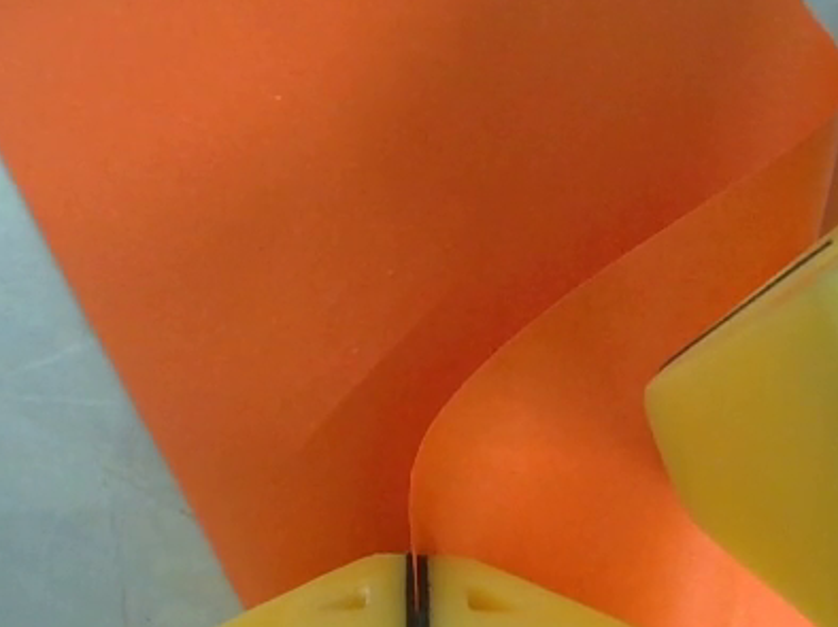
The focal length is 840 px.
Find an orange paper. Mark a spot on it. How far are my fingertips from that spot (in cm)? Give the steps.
Where the fingertips would meet: at (420, 605), depth ≈ 9.3 cm
Orange paper: at (347, 69), depth ≈ 9.4 cm
Ahead = object depth − fingertip depth = 9.4 − 9.3 = 0.1 cm
Right of the fingertips ≈ -0.8 cm
Down from the fingertips ≈ -6.0 cm
Distance = √(ahead² + right² + down²) = √(0.1² + (-0.8)² + (-6.0)²) = 6.1 cm
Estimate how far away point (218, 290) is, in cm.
9.1
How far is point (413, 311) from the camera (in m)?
0.096
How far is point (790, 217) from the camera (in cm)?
10.5
